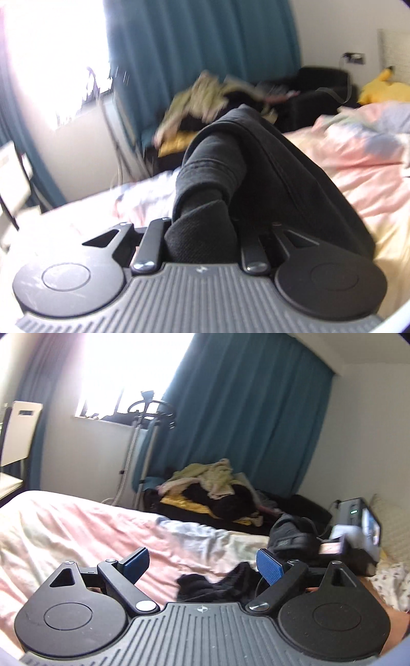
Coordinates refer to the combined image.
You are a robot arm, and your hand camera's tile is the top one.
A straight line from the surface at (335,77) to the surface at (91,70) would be 1651 millimetres long.
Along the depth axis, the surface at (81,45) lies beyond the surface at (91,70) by 210 millimetres.
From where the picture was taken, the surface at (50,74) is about 1127 millimetres away.
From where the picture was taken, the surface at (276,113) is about 1103 millimetres away.
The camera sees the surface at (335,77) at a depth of 1045 millimetres.
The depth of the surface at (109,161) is 1471 millimetres.
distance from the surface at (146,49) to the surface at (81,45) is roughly 604 millimetres
